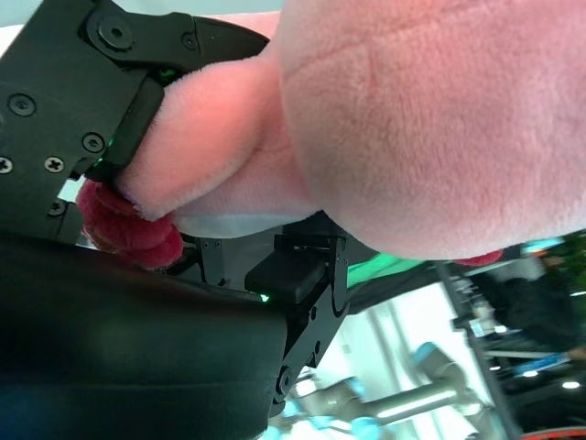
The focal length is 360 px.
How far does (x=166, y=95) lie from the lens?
0.073 m

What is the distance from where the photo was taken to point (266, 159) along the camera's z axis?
3.25 inches

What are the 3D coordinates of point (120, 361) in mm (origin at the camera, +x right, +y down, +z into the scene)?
(-29, 23, 58)

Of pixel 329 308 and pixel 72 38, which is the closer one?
pixel 72 38

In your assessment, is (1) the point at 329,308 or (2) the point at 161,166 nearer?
(2) the point at 161,166

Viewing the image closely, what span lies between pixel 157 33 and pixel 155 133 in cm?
2.0

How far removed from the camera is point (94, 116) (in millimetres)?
64

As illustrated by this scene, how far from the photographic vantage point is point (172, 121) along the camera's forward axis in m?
0.072

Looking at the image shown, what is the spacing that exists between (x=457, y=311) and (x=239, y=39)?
0.670 meters

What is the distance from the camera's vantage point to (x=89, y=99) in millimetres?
63

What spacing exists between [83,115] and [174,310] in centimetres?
3.8

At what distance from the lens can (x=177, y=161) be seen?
73mm

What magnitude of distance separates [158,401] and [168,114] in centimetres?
5.4

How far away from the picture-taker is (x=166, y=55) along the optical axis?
0.233ft

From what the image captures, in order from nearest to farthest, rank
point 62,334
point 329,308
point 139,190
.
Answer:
point 62,334
point 139,190
point 329,308

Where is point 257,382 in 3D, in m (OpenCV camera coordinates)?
(-0.009, 0.037, 0.083)

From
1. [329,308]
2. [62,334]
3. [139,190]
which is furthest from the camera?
[329,308]

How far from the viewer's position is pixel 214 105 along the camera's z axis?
0.072m

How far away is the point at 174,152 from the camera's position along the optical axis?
72 millimetres

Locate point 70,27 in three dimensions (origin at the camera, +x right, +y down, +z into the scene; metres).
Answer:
(-0.039, -0.033, 0.061)

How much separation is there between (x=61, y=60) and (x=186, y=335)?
0.172ft

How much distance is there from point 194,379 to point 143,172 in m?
0.042

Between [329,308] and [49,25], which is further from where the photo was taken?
[329,308]
